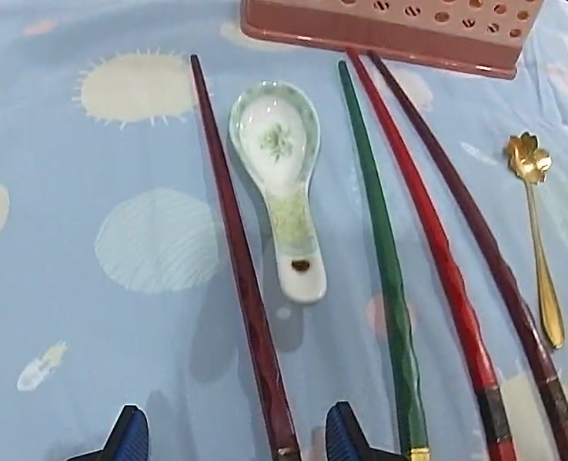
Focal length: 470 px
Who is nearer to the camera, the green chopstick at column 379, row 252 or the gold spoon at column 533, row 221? green chopstick
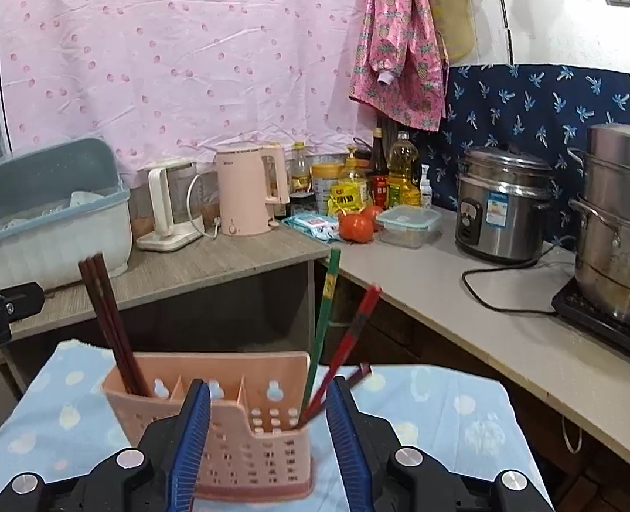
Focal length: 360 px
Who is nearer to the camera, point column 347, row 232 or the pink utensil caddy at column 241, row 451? pink utensil caddy at column 241, row 451
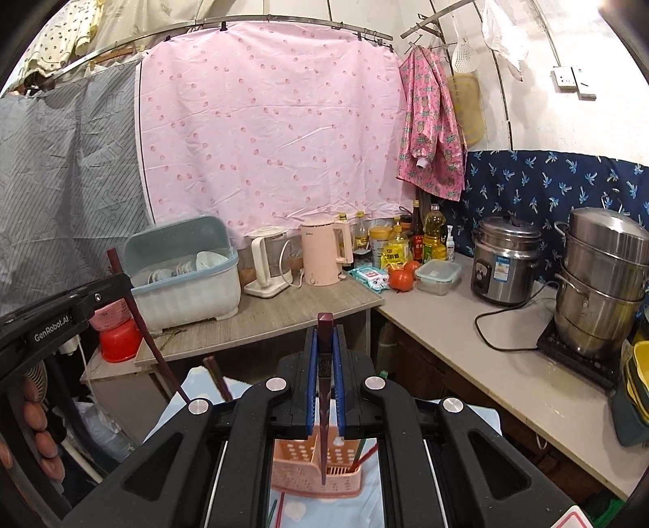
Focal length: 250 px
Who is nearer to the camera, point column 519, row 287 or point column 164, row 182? point column 519, row 287
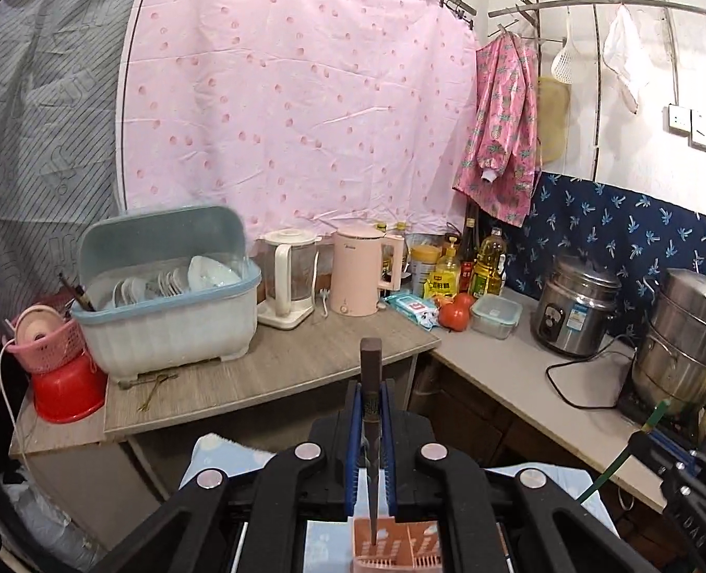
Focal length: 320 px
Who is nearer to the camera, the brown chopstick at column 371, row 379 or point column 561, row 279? brown chopstick at column 371, row 379
